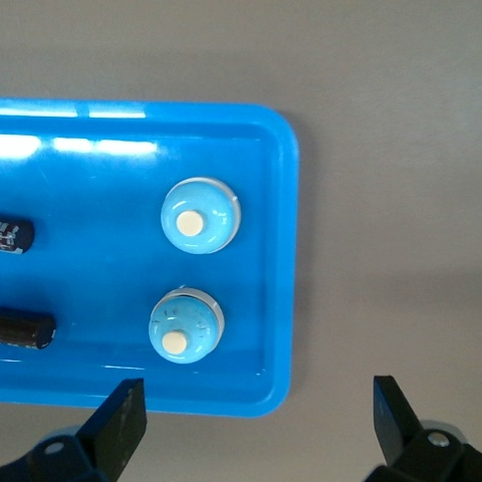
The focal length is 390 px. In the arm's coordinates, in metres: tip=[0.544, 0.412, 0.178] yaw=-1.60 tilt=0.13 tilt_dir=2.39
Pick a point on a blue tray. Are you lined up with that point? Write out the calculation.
Blue tray: at (86, 170)
Going straight down, the gripper lands at: (284, 277)
Error right in the picture ≈ -0.170 m
Error up in the picture ≈ 0.085 m
Picture right, in the arm's axes = (cos(yaw), sin(yaw)) = (cos(-1.60), sin(-1.60)) = (-0.029, -1.000)
Picture up, in the arm's axes = (-sin(yaw), cos(yaw)) = (1.000, -0.029)
Move = error right · picture right + error up · picture up = -0.170 · (-0.029, -1.000) + 0.085 · (1.000, -0.029) = (0.090, 0.168) m
Goal = tip + move = (0.544, 0.412) + (0.090, 0.168) = (0.634, 0.580) m
Length of the move = √(0.090² + 0.168²) = 0.191 m
Lined up (within 0.02 m)? 0.191 ≥ 0.02, so no
